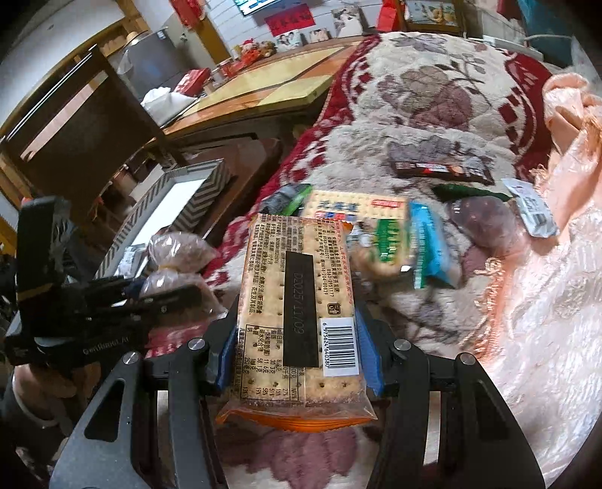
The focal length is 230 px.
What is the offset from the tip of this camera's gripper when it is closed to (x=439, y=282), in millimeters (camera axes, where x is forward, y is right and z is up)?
(31, 112, 7)

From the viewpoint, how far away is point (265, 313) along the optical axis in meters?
0.098

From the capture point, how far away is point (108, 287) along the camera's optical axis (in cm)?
15.7

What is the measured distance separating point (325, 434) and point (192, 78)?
6.281 ft

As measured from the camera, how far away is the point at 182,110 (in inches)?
45.81

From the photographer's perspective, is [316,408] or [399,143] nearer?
[316,408]

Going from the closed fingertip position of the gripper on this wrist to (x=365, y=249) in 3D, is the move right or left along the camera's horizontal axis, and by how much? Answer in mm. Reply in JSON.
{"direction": "right", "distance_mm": 49}

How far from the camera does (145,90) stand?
6.074 feet

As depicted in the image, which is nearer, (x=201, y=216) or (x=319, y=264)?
(x=319, y=264)

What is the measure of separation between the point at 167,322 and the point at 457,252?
248 mm

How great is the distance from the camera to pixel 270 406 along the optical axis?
72 millimetres

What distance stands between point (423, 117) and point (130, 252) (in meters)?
0.562

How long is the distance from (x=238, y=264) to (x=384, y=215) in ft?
0.556

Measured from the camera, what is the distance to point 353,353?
9.0cm

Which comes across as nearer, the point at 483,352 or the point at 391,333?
the point at 391,333

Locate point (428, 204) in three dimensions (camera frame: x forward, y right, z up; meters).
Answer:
(0.218, 0.139, 0.045)

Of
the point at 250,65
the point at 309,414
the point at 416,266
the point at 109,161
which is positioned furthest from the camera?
the point at 250,65

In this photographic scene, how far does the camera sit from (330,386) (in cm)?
8.0

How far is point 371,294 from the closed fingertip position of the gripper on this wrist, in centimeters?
7.6

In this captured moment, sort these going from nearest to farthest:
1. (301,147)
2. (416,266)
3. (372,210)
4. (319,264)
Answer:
(319,264)
(416,266)
(372,210)
(301,147)

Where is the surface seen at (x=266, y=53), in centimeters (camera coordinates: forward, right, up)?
(166.3, -30.6, 187.3)

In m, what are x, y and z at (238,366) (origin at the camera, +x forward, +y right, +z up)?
(0.081, -0.024, -0.048)

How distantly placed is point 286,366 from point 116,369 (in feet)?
0.219

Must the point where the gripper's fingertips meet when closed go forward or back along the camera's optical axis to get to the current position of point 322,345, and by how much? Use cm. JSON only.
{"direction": "back", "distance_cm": 3.8}

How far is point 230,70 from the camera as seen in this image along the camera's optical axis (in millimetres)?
1269

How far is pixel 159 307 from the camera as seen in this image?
15.1 centimetres

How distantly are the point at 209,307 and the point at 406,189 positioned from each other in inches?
9.29
